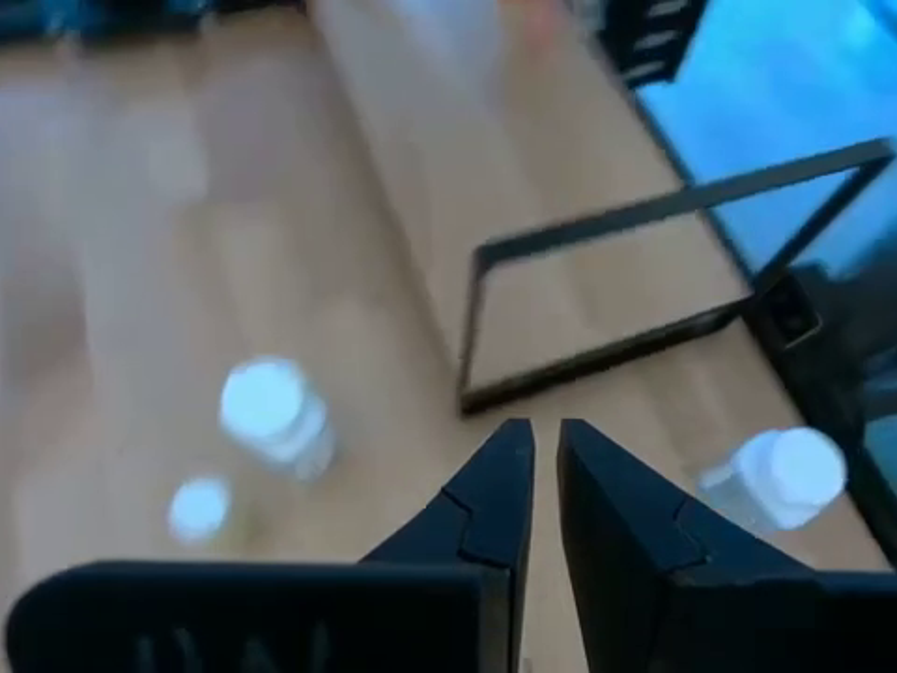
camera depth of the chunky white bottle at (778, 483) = 30.5 cm.
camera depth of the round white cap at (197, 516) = 28.9 cm.
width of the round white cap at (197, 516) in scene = 2.9 cm.
